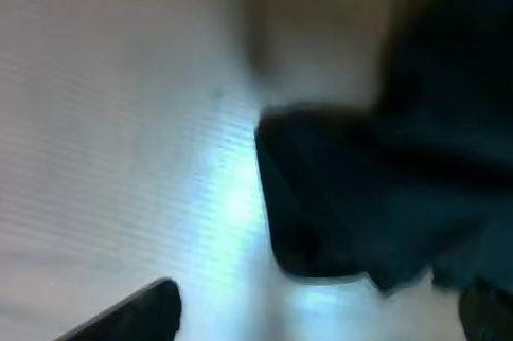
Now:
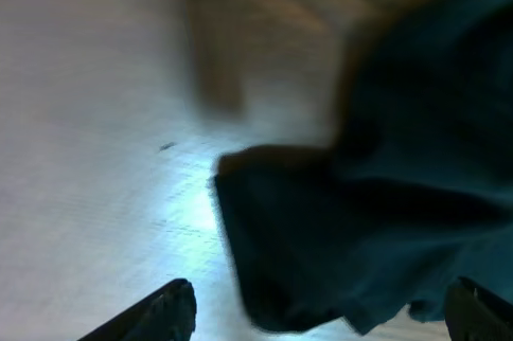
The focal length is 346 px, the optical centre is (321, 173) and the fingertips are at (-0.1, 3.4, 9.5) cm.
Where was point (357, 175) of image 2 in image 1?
[393, 134]
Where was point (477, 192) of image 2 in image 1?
out of view
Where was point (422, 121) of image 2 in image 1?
[463, 86]
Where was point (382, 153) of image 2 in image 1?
[419, 113]
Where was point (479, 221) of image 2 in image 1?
[512, 190]
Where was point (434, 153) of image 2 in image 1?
[472, 117]
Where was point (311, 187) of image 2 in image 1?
[349, 143]
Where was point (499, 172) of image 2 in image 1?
out of view
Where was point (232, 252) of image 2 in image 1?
[266, 204]
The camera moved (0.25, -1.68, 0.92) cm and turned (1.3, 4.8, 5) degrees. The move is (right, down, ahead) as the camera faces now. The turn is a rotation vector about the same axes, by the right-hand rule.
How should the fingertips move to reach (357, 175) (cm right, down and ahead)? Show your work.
Match in image 1: (393, 134)
Lens distortion: small
Without the rotation = (393, 134) rotated by (-1.3, -4.8, -5) degrees = (360, 138)
Parallax in y = 138 - 175 = -37 px
Pixels from centre = 138 - 173 = -35 px
Depth = (focal length × move down - pixels from centre × move ahead) / parallax = (346 × (-1.68) - (-35) × 0.92) / (-37) = (-581.28 - (-32.2)) / (-37) = -549.08 / (-37) = 14.8 cm
Right of the camera = (x - centre x) × depth / focal length = (357 - 321) × 14.8 / 346 = 1.5 cm
Down from the camera = (y - centre y) × depth / focal length = (175 - 173) × 14.8 / 346 = 0.1 cm
From the fingertips = (right, down, depth) - fingertips = (1.5, 0.1, 14.8) - (-0.1, 3.4, 9.5) = (1.6, -3.3, 5.3) cm
Would the fingertips close on that exact spot? no
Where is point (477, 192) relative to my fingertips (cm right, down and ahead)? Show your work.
Match in image 1: out of view, so can't triangulate
Depth by eye ≈ 13.5 cm
Right of the camera = (x - centre x) × depth / focal length = (477 - 321) × 13.5 / 346 = 6.1 cm
Down from the camera = (y - centre y) × depth / focal length = (192 - 173) × 13.5 / 346 = 0.7 cm
From the fingertips = (right, down, depth) - fingertips = (6.1, 0.7, 13.5) - (-0.1, 3.4, 9.5) = (6.2, -2.7, 4.0) cm
Would the fingertips close on that exact spot? no
